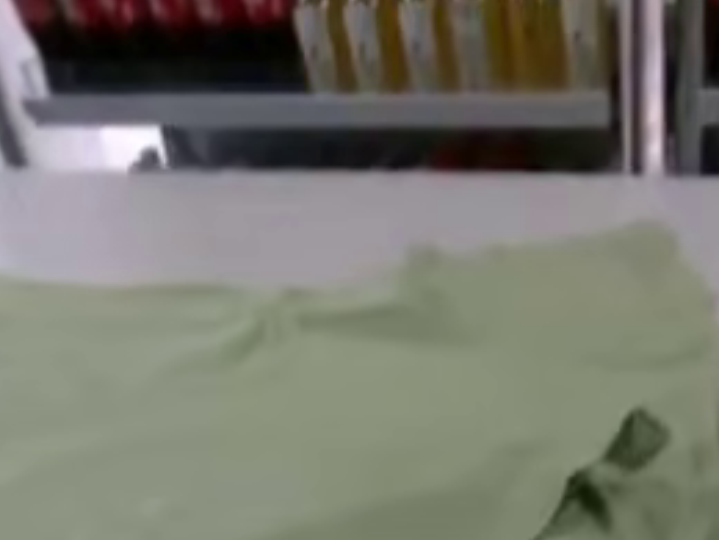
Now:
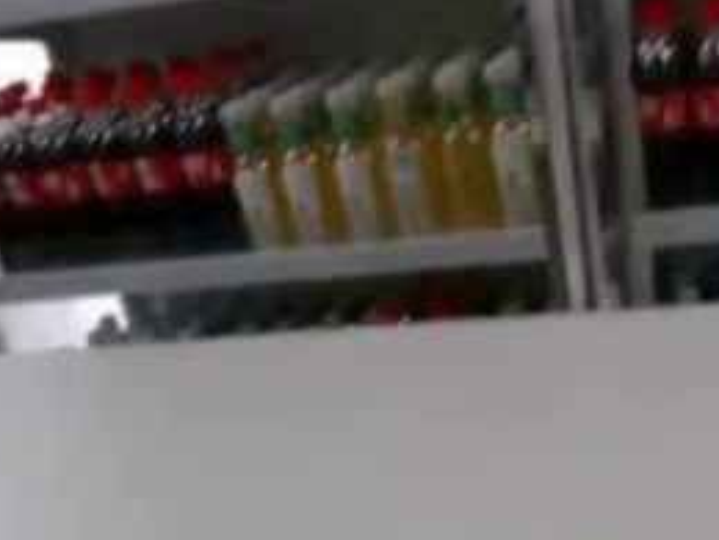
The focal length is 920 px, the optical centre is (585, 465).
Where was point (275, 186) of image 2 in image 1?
[335, 26]
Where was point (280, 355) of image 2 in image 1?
[364, 194]
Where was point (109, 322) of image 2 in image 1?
[152, 155]
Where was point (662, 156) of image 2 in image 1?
out of view
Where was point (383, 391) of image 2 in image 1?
[470, 236]
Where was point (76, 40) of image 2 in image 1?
out of view
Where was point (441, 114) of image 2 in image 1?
out of view
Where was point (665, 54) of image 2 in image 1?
out of view
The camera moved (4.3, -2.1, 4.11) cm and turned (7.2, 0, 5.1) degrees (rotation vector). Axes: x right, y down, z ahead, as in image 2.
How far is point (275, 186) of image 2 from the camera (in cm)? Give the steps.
In image 1: (335, 26)
Lens distortion: small
With the camera's turn undone = (335, 26) rotated by (-7.2, 0, -5.1) degrees = (316, 183)
Disparity in x = 316 − 275 = 41 px
Pixels from centre = 316 − 585 = -269 px
Depth = (focal length × move right − pixels from centre × move ahead) ÷ disparity = (920 × 4.3 − (-269) × 4.11) ÷ 41 = (3956 − (-1105.59)) ÷ 41 = 5061.59 ÷ 41 = 123.5 cm
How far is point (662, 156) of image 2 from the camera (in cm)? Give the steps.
In image 1: out of view, so can't triangulate
Depth by eye ≈ 112.4 cm
